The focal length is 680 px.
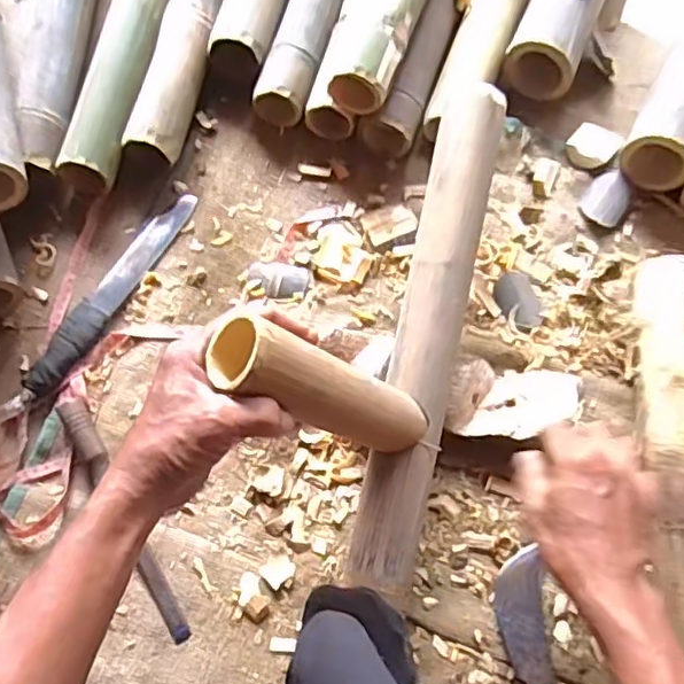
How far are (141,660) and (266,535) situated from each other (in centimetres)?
15.2

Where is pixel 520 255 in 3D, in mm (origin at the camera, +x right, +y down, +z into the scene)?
(180, -87, 706)

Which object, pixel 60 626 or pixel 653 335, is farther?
pixel 653 335

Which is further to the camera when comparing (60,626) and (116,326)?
(116,326)

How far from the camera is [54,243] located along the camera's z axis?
0.699 meters

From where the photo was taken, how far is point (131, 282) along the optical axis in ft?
2.228

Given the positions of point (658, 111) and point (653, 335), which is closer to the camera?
point (653, 335)

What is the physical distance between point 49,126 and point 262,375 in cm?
41.8

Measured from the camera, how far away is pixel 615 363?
667mm

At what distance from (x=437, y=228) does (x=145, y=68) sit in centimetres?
35.6

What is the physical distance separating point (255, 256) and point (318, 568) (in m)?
0.315

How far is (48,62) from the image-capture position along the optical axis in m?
0.690

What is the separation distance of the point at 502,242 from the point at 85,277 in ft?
1.406

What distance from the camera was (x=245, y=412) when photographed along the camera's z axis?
0.415 metres

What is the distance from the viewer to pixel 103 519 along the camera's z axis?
38.8 cm

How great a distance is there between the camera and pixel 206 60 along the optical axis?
2.345 feet

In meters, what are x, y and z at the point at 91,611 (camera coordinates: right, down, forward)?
(-0.140, 0.151, 0.367)

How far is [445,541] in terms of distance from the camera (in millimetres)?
614

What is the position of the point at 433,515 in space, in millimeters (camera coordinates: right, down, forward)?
(83, 160, 621)

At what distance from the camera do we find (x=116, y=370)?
0.659 m

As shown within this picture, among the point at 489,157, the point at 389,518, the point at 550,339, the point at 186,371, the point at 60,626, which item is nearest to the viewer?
the point at 60,626

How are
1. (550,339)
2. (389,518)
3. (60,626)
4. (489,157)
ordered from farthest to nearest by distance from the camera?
(550,339) → (489,157) → (389,518) → (60,626)

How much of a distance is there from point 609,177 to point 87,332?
0.551 metres
